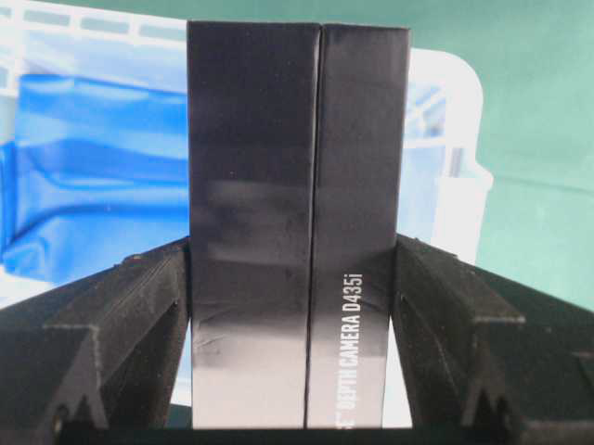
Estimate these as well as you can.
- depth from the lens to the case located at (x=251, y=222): 5 in
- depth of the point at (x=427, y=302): 5 in
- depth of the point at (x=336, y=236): 5 in
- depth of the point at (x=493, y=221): 18 in
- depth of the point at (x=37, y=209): 18 in
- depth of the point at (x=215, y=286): 5 in
